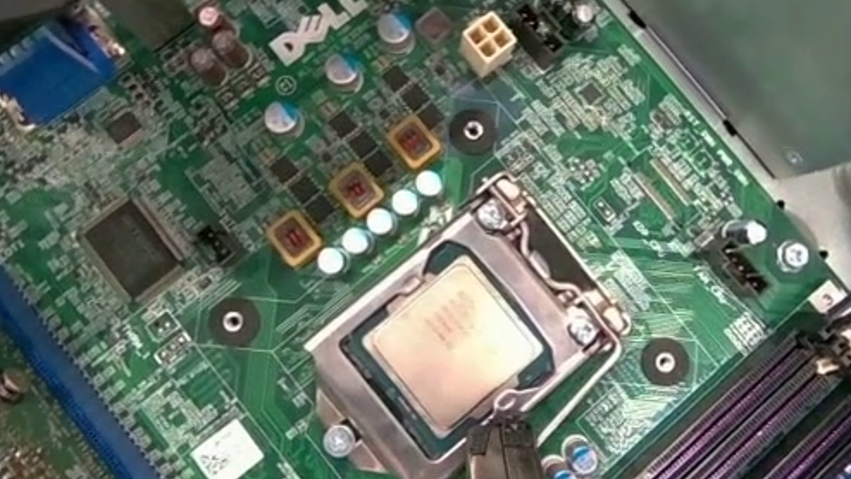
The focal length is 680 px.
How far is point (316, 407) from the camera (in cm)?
16.4
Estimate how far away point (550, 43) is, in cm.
17.3
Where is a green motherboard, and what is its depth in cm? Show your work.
Pixel: (636, 181)
Endpoints: (138, 442), (605, 6)
Apparent size = sqrt((605 - 138)^2 + (442 - 6)^2) = 639 px
Physical size: about 16.1 cm
Distance from the camera = focal length * physical size / apparent size = 680 * 16.1 / 639 = 17.1 cm
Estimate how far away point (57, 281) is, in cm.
16.5
